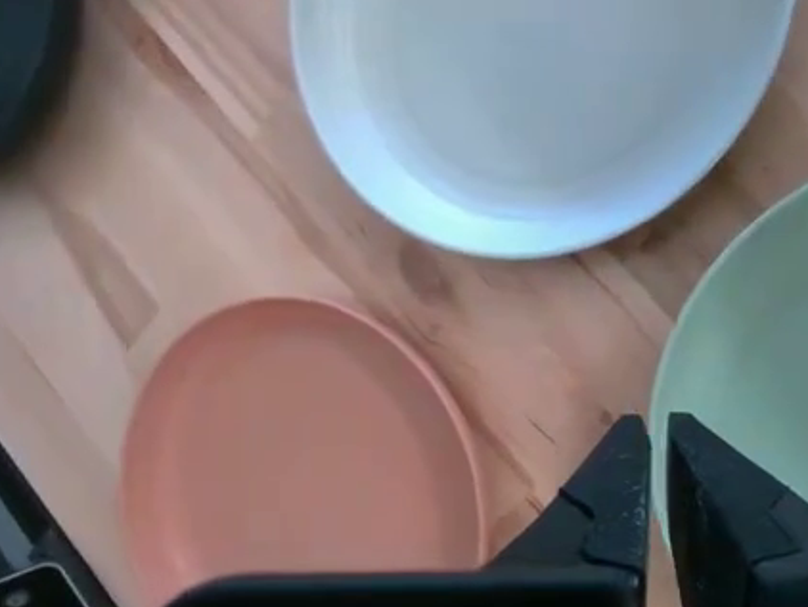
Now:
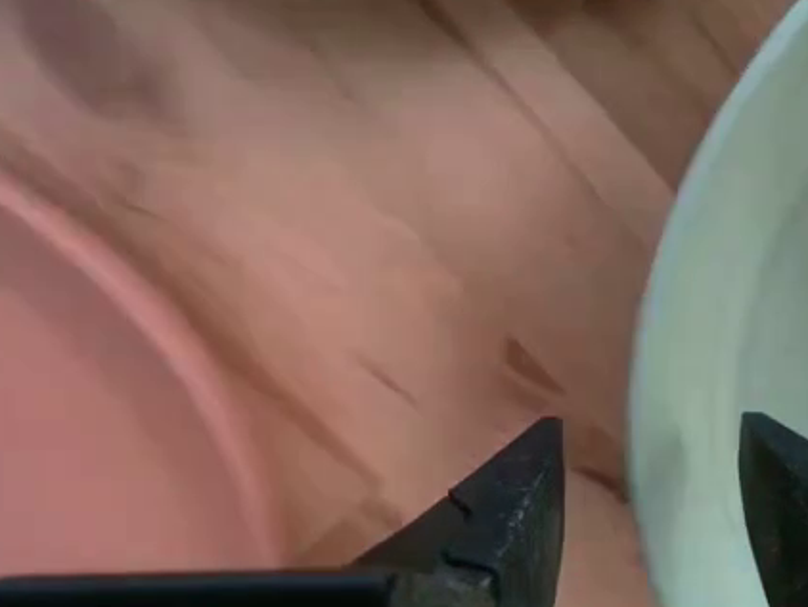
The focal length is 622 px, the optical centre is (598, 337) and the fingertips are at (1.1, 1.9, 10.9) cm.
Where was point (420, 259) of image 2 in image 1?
[559, 368]
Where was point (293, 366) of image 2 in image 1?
[496, 420]
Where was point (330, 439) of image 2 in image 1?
[511, 459]
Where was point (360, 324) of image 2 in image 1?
[529, 400]
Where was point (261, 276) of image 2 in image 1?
[486, 375]
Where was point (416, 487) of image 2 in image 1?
[550, 488]
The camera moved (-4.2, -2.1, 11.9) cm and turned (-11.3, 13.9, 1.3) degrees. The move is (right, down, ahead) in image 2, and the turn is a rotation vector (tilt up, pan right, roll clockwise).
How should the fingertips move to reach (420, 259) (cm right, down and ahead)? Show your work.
Match in image 1: (559, 368)
Lens distortion: small, but the parallax is too slight for a reliable depth
Depth ≈ 13.0 cm
Right of the camera = (x − centre x) × depth / focal length = (420 − 598) × 13.0 / 622 = -3.7 cm
Down from the camera = (y − centre y) × depth / focal length = (259 − 337) × 13.0 / 622 = -1.6 cm
Offset = (right, down, depth) − fingertips = (-3.7, -1.6, 13.0) − (1.1, 1.9, 10.9) = (-4.8, -3.5, 2.1) cm
Would the fingertips close on that exact spot? no
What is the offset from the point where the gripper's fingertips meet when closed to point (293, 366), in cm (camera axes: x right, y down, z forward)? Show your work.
Match in image 1: (496, 420)
Lens distortion: small
Corrected for the turn = (496, 420) rotated by (11.3, -13.9, -1.3) degrees = (333, 302)
Parallax in y = 302 − 366 = -64 px
Pixels from centre = 302 − 337 = -35 px
Depth = (focal length × move down − pixels from centre × move ahead) / parallax = (622 × (-2.1) − (-35) × 11.9) / (-64) = (-1306.2 − (-416.5)) / (-64) = -889.7 / (-64) = 13.9 cm
Right of the camera = (x − centre x) × depth / focal length = (293 − 598) × 13.9 / 622 = -6.8 cm
Down from the camera = (y − centre y) × depth / focal length = (366 − 337) × 13.9 / 622 = 0.6 cm
Offset = (right, down, depth) − fingertips = (-6.8, 0.6, 13.9) − (1.1, 1.9, 10.9) = (-7.9, -1.3, 3.0) cm
Would the fingertips close on that exact spot? no
